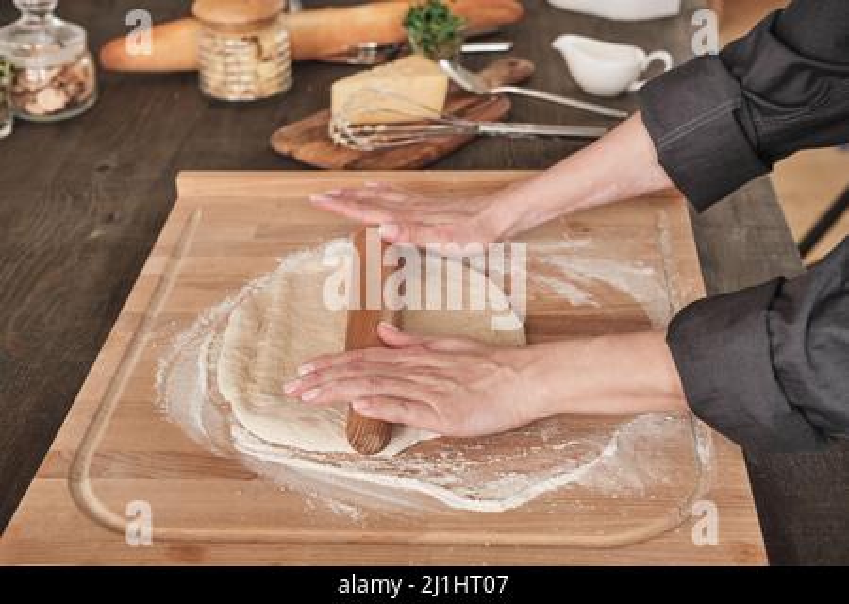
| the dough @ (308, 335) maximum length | 0.26 m. |
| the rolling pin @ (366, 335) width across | 0.04 m. |
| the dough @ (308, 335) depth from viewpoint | 1.52 m. |
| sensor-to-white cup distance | 1.92 m. |
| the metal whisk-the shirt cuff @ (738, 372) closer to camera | The shirt cuff. |
